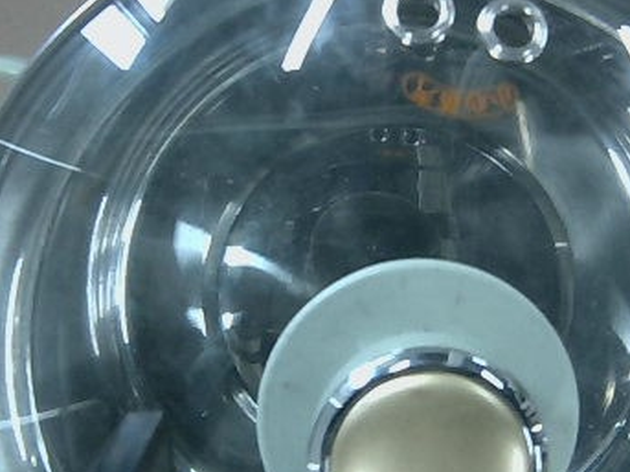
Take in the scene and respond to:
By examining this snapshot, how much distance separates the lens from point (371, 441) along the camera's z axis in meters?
0.150

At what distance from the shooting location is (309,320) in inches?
6.74

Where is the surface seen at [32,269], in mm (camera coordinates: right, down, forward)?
(-69, 8, 216)

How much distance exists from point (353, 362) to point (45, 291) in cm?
9.5

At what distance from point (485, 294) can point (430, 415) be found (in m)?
0.030

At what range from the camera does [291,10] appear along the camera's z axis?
0.203 m

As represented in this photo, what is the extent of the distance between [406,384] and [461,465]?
0.056ft

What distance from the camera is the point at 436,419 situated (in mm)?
149

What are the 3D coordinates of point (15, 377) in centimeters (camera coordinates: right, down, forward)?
(-7.4, 3.5, 21.8)

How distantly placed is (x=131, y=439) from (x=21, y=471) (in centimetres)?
10.0

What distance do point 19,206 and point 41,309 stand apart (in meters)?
0.027

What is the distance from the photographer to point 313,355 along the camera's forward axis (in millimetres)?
169

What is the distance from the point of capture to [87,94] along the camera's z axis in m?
0.205

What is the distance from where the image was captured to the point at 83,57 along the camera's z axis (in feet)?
0.662

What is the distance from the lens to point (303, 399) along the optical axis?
169 mm

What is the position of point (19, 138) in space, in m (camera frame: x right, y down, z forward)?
(-0.069, -0.023, 0.205)

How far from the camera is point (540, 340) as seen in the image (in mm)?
168
